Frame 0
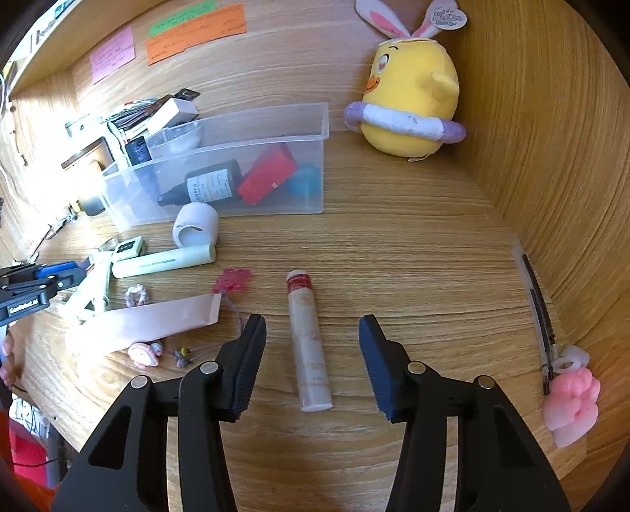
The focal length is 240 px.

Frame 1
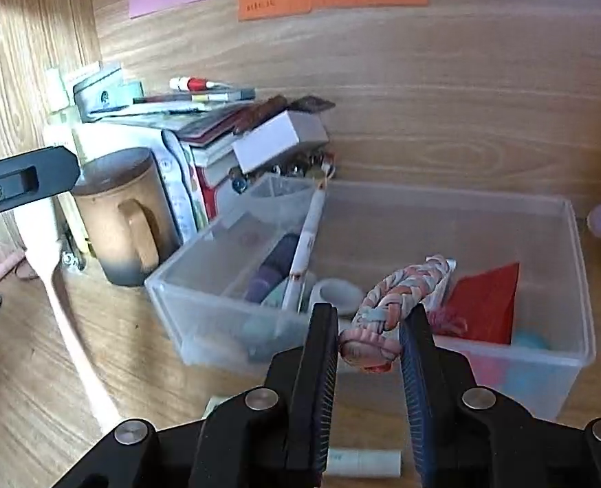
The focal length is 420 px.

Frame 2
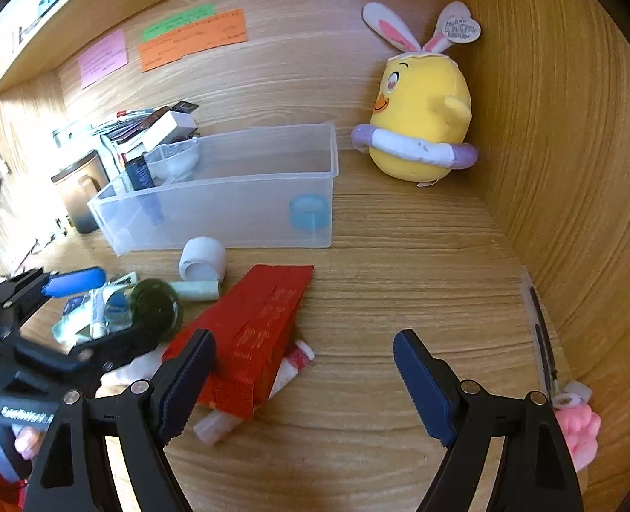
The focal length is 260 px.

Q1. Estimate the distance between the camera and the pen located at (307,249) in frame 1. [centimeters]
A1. 31.3

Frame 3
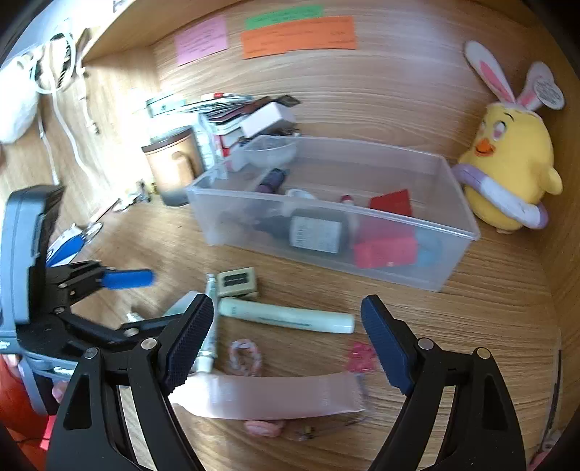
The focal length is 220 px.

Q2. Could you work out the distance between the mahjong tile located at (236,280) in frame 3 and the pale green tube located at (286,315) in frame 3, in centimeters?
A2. 5.5

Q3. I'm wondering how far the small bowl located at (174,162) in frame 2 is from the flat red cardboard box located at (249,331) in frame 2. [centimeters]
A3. 32.2

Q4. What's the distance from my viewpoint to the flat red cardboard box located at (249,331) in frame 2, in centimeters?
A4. 13.3

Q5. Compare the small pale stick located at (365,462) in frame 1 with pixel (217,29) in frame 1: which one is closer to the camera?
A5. small pale stick located at (365,462) in frame 1

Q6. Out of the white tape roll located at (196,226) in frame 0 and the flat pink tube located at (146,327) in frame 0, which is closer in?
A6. flat pink tube

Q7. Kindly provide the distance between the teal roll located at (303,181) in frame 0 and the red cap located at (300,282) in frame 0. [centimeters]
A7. 8.9

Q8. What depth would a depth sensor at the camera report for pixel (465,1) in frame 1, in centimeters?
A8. 31.2

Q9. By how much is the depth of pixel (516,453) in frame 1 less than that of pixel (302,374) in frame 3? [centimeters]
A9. 7.9

